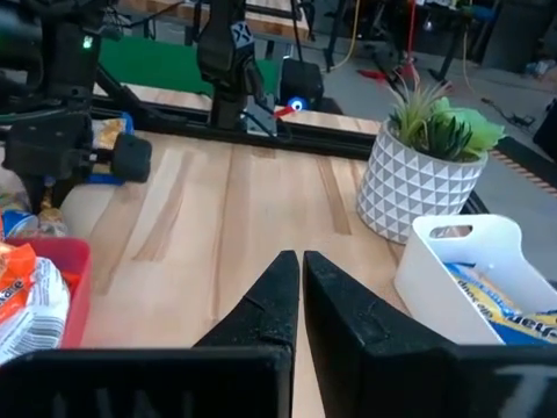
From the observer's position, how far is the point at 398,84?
391.7 cm

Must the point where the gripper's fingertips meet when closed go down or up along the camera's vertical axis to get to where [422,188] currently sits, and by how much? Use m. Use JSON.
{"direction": "up", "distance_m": 0.041}

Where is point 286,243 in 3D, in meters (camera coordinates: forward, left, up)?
(0.451, -0.009, -0.041)

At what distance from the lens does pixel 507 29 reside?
4.841 metres

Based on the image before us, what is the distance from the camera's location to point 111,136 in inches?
20.58

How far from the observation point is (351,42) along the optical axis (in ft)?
14.936

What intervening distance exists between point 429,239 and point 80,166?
36.7 cm

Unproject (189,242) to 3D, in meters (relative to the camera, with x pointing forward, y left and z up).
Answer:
(0.423, 0.100, -0.037)

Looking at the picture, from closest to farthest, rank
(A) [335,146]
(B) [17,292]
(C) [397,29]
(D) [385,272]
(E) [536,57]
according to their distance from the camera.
(B) [17,292] → (D) [385,272] → (A) [335,146] → (C) [397,29] → (E) [536,57]

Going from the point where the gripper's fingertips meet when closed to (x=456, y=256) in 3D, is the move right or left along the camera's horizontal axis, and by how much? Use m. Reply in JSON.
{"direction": "right", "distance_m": 0.193}

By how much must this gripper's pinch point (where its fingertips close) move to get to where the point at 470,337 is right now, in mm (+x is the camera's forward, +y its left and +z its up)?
(203, -150, -88)

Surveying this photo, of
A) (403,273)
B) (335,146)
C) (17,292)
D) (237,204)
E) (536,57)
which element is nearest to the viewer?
(17,292)

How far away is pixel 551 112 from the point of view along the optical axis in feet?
11.222

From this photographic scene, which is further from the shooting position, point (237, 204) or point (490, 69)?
point (490, 69)

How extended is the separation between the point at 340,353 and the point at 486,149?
1.434 feet

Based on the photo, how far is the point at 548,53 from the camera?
16.233 ft

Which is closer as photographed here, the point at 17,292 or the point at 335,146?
the point at 17,292

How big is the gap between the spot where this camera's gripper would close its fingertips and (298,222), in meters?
0.378

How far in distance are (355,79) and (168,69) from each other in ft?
9.181

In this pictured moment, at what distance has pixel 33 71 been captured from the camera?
0.311m

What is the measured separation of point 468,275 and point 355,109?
298.0 centimetres

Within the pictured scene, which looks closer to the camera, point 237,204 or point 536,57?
point 237,204

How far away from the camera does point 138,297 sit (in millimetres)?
352

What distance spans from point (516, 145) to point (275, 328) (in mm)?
4108

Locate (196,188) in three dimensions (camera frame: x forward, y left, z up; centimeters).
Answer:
(50.7, 11.0, 2.7)

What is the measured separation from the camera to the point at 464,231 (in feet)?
1.399

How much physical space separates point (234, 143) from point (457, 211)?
353 mm
